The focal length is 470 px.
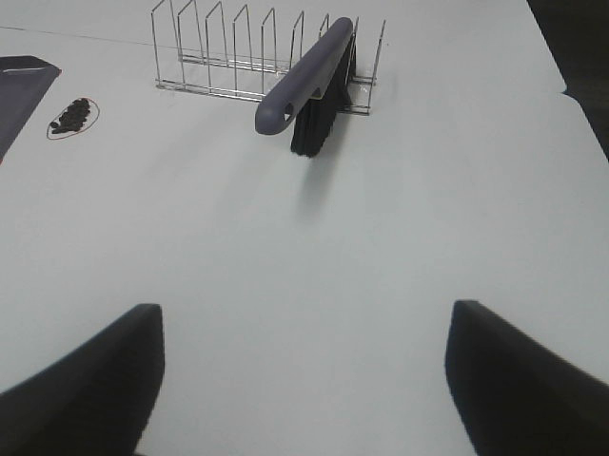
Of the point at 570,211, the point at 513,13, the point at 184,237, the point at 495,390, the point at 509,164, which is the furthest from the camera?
the point at 513,13

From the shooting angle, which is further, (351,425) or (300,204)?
(300,204)

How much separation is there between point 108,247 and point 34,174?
146 mm

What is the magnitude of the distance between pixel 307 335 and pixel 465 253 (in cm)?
18.6

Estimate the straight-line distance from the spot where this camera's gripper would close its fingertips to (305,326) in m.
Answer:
0.30

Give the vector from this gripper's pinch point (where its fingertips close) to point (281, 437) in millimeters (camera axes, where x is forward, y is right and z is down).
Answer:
(226, -17, 132)

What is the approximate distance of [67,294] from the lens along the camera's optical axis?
1.375ft

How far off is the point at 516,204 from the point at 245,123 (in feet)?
1.11

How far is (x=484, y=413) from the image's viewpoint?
10.1cm

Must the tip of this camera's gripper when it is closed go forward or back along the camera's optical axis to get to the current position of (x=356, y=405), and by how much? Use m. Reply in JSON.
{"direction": "forward", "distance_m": 0.245}

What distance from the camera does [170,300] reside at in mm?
420

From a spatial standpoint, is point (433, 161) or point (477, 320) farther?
point (433, 161)

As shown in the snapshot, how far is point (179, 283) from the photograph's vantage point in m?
0.43

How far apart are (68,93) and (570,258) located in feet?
2.07

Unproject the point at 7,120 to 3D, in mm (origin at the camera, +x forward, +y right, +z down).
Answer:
(588, -364, -112)

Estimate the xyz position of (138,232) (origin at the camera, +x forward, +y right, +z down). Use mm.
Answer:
(474, -165, 21)

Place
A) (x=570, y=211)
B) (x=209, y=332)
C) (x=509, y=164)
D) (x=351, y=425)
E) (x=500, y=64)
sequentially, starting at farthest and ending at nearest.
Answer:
(x=500, y=64), (x=509, y=164), (x=570, y=211), (x=209, y=332), (x=351, y=425)

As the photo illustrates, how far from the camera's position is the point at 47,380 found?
82 mm

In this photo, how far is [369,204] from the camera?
0.52 meters

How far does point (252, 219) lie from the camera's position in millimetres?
494

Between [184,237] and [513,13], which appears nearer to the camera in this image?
[184,237]

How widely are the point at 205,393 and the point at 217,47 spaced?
55.6 cm

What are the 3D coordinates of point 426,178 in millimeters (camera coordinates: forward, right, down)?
(556, 142, -39)

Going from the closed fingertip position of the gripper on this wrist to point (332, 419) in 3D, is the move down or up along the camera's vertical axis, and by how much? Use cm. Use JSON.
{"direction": "down", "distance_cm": 12.4}

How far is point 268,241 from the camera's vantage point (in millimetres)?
474

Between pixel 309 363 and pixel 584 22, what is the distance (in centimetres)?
259.0

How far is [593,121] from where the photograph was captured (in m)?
0.66
